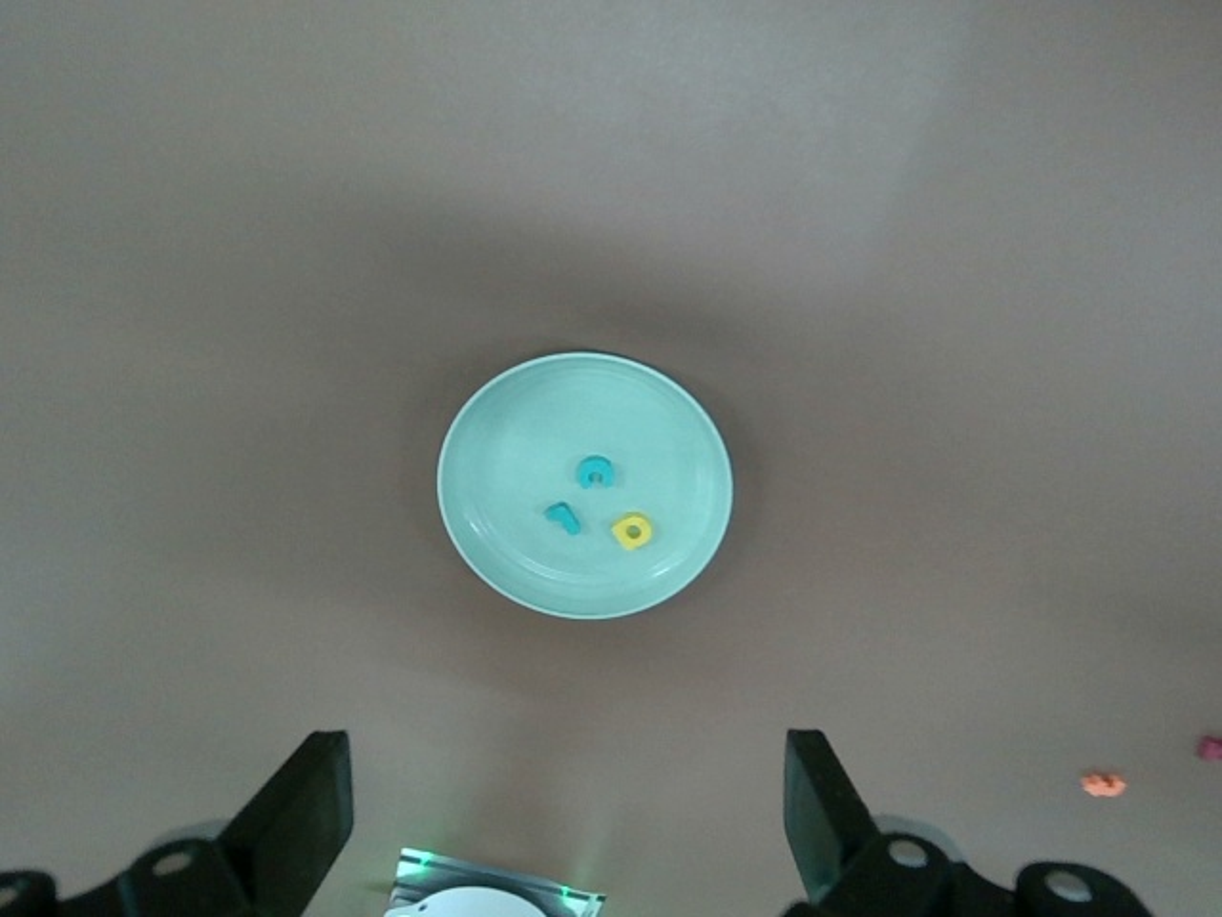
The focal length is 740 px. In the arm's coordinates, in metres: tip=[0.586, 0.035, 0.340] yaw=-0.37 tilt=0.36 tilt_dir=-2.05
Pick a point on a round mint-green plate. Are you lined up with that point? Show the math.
Round mint-green plate: at (558, 411)
Going straight down, the gripper lands at: (619, 331)
Gap right in the image ~ -0.042 m
Gap up in the image ~ -0.053 m
Image right, in the arm's axes = (cos(yaw), sin(yaw)) = (cos(-0.37), sin(-0.37)) = (0.932, -0.362)
Image up, in the arm's axes = (-sin(yaw), cos(yaw)) = (0.362, 0.932)
Move = gap right * image right + gap up * image up = -0.042 * (0.932, -0.362) + (-0.053) * (0.362, 0.932) = (-0.058, -0.034) m
New position = tip + move = (0.586, 0.035) + (-0.058, -0.034) = (0.528, 0.001) m
Distance to move = sqrt((-0.058)**2 + (-0.034)**2) = 0.067 m
Lined up (within 0.02 m)? 0.067 >= 0.02, so no
